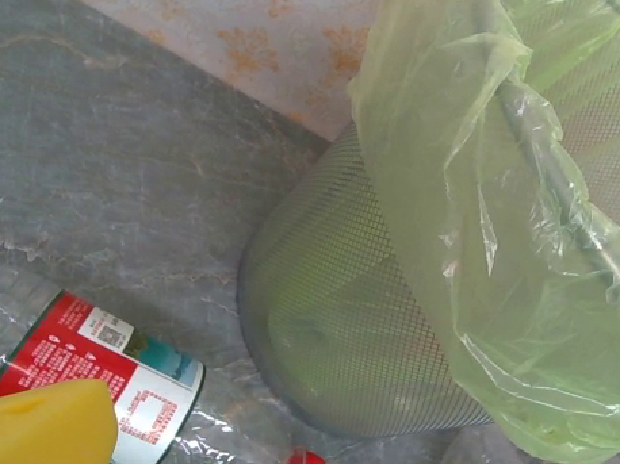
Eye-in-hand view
Q1. Pick the red-labelled bottle at [72, 344] as your reference: is the bin at [554, 223] to the left or to the right in the frame?
A1. right

Q2. Does moving the gripper forward 50 mm result in the fingertips stopping short of the bin at [554, 223]?
A2. yes

Q3. does moving the bin at [554, 223] to the red-labelled bottle at [72, 344] mean bringing it closer to the camera or farther from the camera?
A3. farther

Q4. which way does the red-labelled bottle at [72, 344] move in the image to get to the bin at [554, 223], up or down?
A4. up

